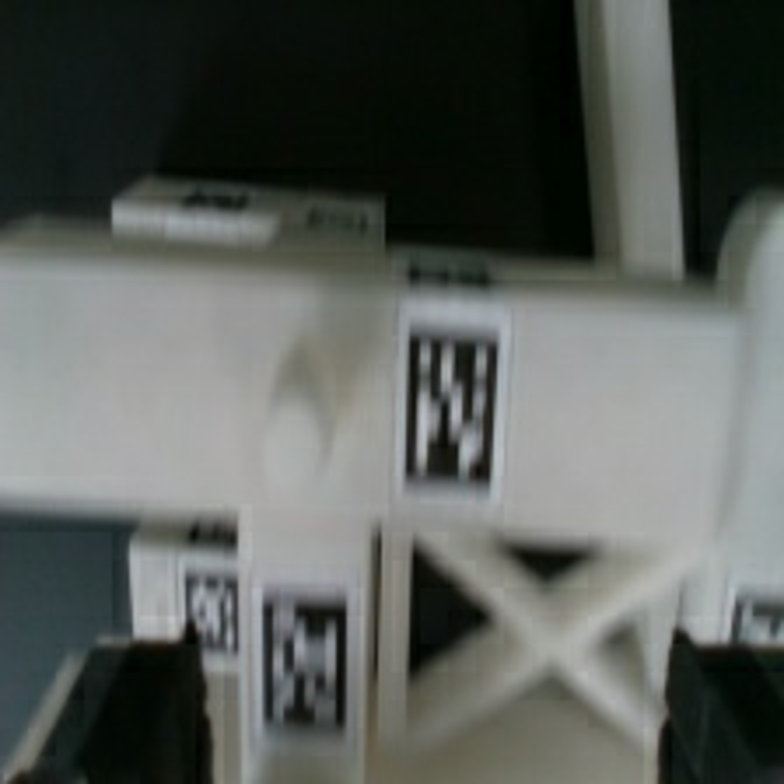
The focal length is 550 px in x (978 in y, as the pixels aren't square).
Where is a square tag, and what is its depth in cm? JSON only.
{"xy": [453, 365], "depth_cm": 12.2}
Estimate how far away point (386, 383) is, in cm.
12.2
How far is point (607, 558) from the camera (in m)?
0.144
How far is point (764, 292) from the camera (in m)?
0.127
